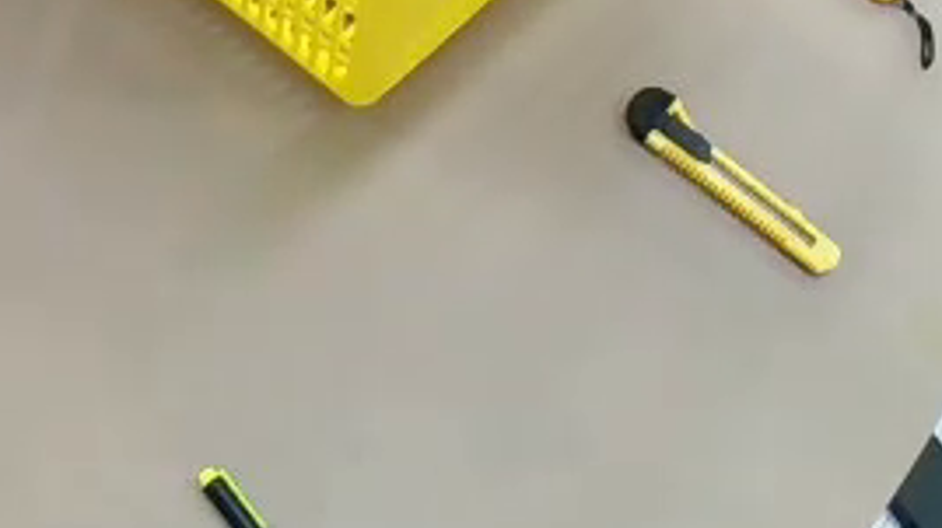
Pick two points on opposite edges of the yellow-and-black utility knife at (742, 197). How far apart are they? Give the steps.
Real size ≈ 14.1 cm
Edge pixels: (636, 100), (824, 272)
Size in pixels = √((824 - 636)² + (272 - 100)²) = 255 px
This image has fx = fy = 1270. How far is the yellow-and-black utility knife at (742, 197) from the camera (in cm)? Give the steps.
Distance from the camera = focal length × real size / size in pixels = 1270 × 14.1 / 255 = 70.2 cm
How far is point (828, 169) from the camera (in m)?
0.69
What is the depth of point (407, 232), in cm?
63.3
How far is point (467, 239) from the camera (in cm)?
63.7
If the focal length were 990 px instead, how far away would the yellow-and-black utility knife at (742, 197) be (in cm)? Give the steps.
Distance from the camera = focal length × real size / size in pixels = 990 × 14.1 / 255 = 54.7 cm
